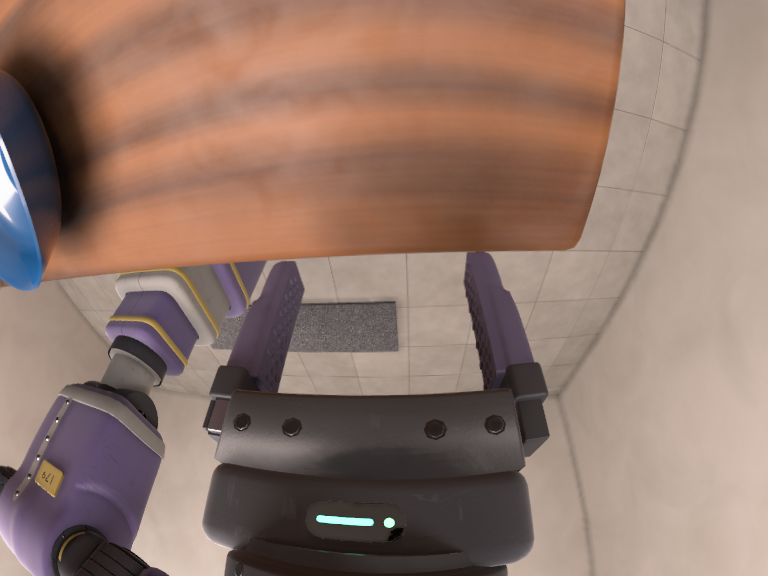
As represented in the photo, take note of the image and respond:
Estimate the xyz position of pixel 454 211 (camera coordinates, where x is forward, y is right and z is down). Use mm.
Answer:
(153, 35, -38)

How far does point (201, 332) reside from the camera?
560 mm

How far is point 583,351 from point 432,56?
2.02m

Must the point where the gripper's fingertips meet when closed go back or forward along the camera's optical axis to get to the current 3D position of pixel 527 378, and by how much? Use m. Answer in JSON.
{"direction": "back", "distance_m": 0.053}

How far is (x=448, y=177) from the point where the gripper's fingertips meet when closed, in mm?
55

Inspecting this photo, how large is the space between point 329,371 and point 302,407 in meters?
1.82

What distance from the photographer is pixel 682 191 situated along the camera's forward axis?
2.676ft

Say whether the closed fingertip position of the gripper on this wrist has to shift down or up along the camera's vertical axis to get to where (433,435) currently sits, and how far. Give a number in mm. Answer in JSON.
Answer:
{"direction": "down", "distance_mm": 38}

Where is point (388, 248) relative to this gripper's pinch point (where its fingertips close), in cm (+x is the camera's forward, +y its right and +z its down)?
(4.0, 0.4, -1.4)

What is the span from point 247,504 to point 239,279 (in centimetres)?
66.4

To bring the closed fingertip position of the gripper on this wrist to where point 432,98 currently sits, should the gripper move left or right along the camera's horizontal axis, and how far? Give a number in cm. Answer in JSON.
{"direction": "right", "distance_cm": 2.1}

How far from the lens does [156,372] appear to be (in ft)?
1.45

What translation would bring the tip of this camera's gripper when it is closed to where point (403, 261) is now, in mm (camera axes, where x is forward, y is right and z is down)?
(1093, 77, -95)

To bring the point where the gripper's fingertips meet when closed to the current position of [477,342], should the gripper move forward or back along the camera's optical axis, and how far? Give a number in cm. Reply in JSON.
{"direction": "back", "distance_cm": 2.5}

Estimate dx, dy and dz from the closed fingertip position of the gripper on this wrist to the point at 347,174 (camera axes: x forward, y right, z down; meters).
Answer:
(0.010, -0.016, -0.046)

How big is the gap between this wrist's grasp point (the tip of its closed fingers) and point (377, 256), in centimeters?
108.5

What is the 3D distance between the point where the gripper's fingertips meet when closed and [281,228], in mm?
67

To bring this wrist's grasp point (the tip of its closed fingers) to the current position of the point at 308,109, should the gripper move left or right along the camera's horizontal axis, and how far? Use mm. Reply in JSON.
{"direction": "left", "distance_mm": 31}

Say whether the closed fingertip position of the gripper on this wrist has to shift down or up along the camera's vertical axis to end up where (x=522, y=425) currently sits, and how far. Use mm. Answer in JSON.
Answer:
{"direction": "down", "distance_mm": 42}

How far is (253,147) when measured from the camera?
0.13 meters
